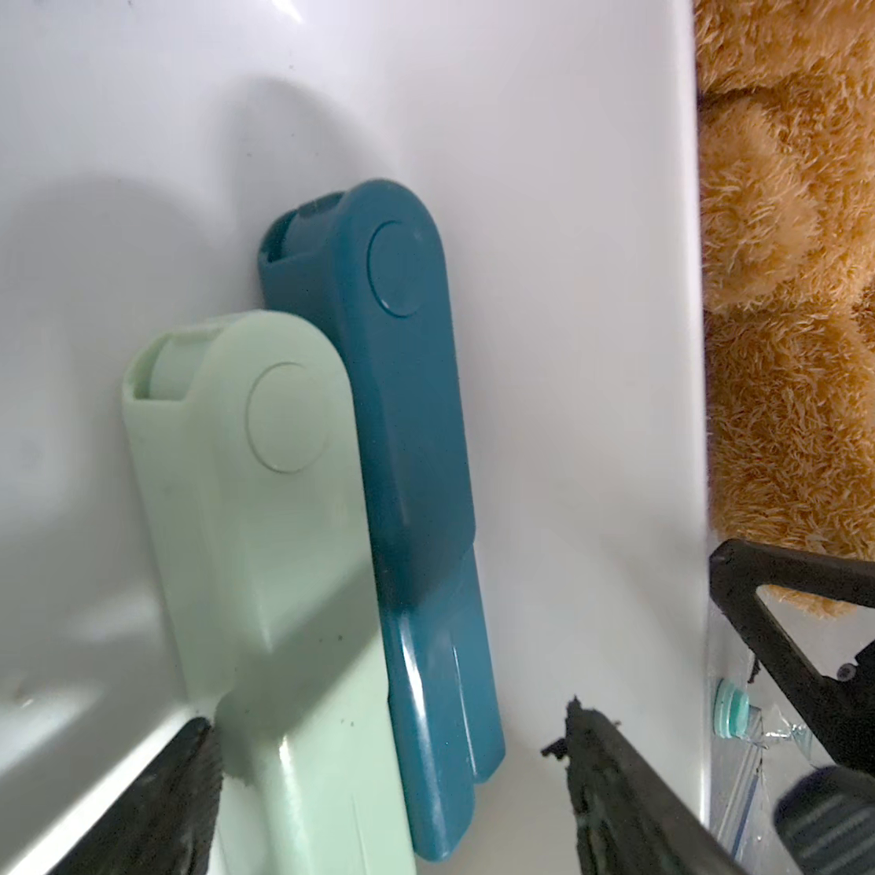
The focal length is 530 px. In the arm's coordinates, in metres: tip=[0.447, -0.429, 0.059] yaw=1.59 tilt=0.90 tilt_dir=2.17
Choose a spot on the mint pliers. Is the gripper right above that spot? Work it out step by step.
Mint pliers: at (265, 524)
Where the gripper would land: (373, 737)
Offset right in the image ≈ -0.025 m
Offset up in the image ≈ 0.041 m
Image right, in the arm's axes = (cos(yaw), sin(yaw)) = (cos(1.59), sin(1.59)) = (-0.019, 1.000)
Image up, in the arm's axes = (-sin(yaw), cos(yaw)) = (-1.000, -0.019)
Move = offset right · image right + offset up · image up = -0.025 · (-0.019, 1.000) + 0.041 · (-1.000, -0.019) = (-0.041, -0.026) m
Goal = tip + move = (0.447, -0.429) + (-0.041, -0.026) = (0.406, -0.455) m
Length of the move = √((-0.041)² + (-0.026)²) = 0.049 m
Lined up (within 0.02 m)? 0.049 ≥ 0.02, so no
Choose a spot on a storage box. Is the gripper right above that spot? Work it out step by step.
Storage box: at (606, 244)
Where the gripper would land: (373, 737)
Offset right in the image ≈ 0.025 m
Offset up in the image ≈ 0.085 m
Image right, in the arm's axes = (cos(yaw), sin(yaw)) = (cos(1.59), sin(1.59)) = (-0.019, 1.000)
Image up, in the arm's axes = (-sin(yaw), cos(yaw)) = (-1.000, -0.019)
Move = offset right · image right + offset up · image up = 0.025 · (-0.019, 1.000) + 0.085 · (-1.000, -0.019) = (-0.085, 0.023) m
Goal = tip + move = (0.447, -0.429) + (-0.085, 0.023) = (0.362, -0.406) m
Length of the move = √((-0.085)² + 0.023²) = 0.088 m
Lined up (within 0.02 m)? 0.088 ≥ 0.02, so no
